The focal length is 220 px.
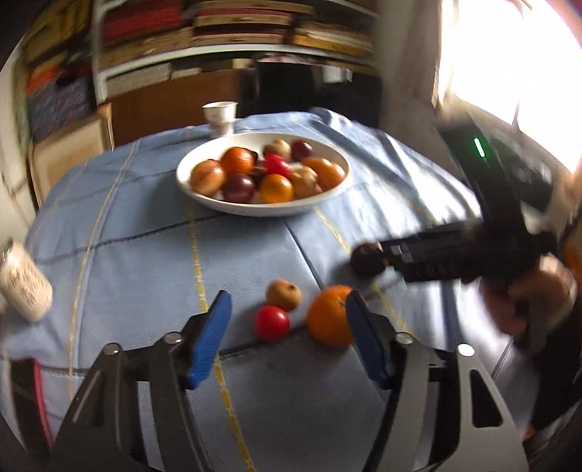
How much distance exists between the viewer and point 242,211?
9.23 inches

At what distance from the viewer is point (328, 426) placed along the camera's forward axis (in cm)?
11.1

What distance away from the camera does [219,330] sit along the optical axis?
0.092 metres

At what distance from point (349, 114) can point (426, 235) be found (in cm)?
148.9

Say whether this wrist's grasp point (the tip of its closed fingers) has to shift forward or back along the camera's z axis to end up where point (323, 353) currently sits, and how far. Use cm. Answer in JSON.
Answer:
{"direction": "forward", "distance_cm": 2.5}

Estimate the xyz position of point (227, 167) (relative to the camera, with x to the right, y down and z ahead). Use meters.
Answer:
(-0.074, -0.089, 0.257)

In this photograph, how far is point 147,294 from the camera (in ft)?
0.590

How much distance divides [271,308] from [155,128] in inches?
50.92

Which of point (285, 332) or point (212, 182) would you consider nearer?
point (285, 332)

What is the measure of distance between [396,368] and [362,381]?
0.323 ft

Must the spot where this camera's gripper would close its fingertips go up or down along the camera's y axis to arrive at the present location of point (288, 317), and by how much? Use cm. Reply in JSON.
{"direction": "down", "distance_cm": 2.4}

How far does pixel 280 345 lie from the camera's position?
0.160 meters

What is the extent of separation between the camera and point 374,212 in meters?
0.293

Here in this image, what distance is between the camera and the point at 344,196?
0.315m

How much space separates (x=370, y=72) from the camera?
1264 mm

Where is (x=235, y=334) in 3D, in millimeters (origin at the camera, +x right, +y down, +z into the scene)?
(-42, 76, 163)

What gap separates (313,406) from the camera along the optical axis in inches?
4.86

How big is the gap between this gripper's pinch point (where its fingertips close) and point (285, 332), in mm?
41

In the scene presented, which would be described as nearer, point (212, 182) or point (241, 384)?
point (241, 384)

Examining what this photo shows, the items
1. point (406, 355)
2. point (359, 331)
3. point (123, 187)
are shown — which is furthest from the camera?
point (123, 187)

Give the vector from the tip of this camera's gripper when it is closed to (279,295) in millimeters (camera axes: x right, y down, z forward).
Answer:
(-6, 7, 37)

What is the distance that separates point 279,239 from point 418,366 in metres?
0.199

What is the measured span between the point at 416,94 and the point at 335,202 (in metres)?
1.457

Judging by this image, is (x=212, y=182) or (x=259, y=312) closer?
(x=259, y=312)

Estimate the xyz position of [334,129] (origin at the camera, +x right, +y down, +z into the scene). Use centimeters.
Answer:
(12.6, -29.7, 54.1)

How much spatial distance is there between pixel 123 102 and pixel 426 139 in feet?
6.369

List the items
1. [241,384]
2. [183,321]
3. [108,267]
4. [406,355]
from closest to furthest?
[406,355] < [241,384] < [183,321] < [108,267]
